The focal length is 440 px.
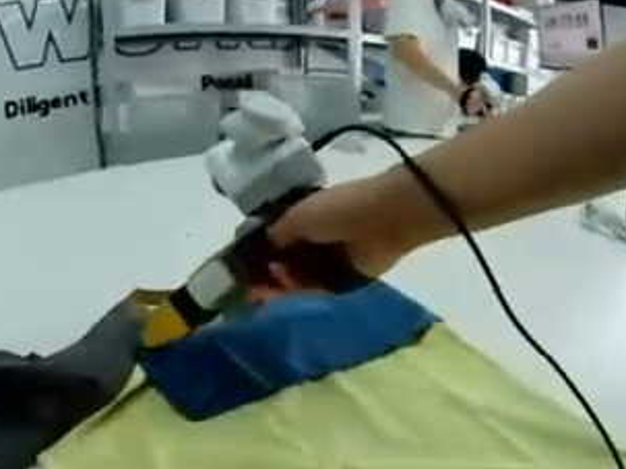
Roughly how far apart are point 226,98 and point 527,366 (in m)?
2.679

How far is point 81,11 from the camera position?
7.048 feet

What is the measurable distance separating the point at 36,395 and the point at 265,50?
3.086 meters

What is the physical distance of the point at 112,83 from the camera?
6.234 ft

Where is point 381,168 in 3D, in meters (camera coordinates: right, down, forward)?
(0.170, -0.164, 1.069)

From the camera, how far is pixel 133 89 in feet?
6.948

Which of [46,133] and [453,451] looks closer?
[453,451]

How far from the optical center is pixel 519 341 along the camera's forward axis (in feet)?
1.260

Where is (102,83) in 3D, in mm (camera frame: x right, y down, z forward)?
(-1198, -928, 2271)

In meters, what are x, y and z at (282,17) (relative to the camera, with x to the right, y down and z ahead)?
(-0.177, -1.621, 2.988)

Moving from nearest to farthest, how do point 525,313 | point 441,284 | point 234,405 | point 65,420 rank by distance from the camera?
point 65,420, point 234,405, point 525,313, point 441,284

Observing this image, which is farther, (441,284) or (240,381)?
(441,284)

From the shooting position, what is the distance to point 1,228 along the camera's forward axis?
634 millimetres

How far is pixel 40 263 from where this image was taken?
1.645 ft

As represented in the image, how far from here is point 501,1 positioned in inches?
165.70

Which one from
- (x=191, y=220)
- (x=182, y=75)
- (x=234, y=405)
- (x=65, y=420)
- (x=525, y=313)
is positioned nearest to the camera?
(x=65, y=420)

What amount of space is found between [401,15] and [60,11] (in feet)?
6.473

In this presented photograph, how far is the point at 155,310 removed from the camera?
291 millimetres

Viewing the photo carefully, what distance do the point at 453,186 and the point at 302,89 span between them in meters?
2.375

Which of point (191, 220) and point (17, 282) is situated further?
point (191, 220)

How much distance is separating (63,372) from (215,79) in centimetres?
285.2

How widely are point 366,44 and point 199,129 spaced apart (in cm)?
185.4

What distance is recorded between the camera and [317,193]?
28.6cm
